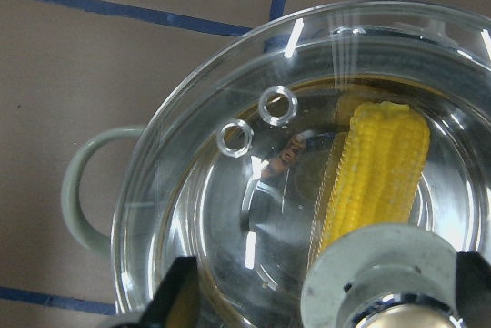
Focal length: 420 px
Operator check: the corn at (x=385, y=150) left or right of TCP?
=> Right.
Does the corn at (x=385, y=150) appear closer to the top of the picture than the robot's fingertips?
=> Yes.
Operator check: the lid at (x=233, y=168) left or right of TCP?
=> Left.
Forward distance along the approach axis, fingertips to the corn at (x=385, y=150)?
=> 8.5cm.
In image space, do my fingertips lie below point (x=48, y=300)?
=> No.
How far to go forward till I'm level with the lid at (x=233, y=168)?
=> 13.0cm.
